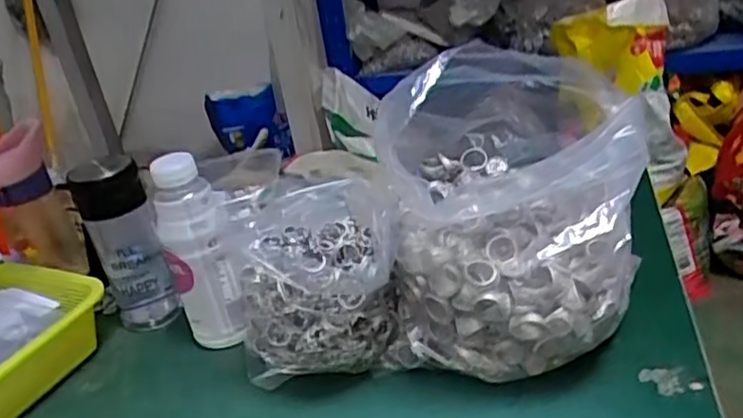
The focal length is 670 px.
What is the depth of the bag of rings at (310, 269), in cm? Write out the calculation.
Edges: (280, 177), (280, 385)
True size: about 18.9 cm
Apparent size = 385 - 177 = 208 px
Depth = focal length * true size / apparent size = 670 * 18.9 / 208 = 60.9 cm
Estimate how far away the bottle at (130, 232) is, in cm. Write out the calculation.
Edges: (96, 158), (157, 329)
True size: about 19.3 cm
Apparent size = sqrt((157 - 96)^2 + (329 - 158)^2) = 182 px
Depth = focal length * true size / apparent size = 670 * 19.3 / 182 = 71.0 cm
